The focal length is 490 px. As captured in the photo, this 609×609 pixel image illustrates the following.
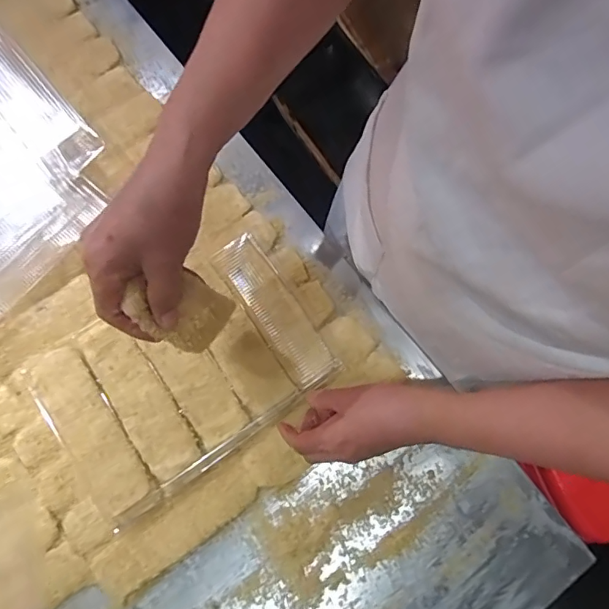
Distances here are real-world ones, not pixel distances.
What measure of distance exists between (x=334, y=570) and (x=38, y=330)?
17.54 inches

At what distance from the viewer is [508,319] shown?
0.336 metres

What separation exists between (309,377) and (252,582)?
23.3cm

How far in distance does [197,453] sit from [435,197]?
0.372 m

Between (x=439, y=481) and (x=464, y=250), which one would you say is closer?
(x=464, y=250)

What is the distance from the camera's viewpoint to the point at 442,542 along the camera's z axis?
1.788 ft

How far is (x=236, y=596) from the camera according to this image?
0.539m

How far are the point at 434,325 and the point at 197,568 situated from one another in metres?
0.372

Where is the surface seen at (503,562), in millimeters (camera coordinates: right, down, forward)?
(219, 284, 540)

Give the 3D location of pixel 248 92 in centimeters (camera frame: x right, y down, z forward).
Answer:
(-3.9, -14.6, 33.9)

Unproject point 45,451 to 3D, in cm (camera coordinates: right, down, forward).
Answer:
(-29.6, 16.8, 56.1)

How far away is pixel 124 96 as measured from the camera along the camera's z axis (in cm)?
66.4

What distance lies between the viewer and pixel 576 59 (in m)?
0.194

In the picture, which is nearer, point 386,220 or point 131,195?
point 131,195

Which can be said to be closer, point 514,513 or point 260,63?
point 260,63

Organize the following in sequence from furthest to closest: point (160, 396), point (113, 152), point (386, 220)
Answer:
point (113, 152)
point (160, 396)
point (386, 220)

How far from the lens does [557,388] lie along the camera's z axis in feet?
1.273

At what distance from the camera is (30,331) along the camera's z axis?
59.6 centimetres

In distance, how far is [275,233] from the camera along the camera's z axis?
0.623m

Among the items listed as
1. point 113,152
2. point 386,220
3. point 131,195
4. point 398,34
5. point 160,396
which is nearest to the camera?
point 131,195

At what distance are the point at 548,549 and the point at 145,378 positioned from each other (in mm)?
483

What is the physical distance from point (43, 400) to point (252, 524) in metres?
0.271

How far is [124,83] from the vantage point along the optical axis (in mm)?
671
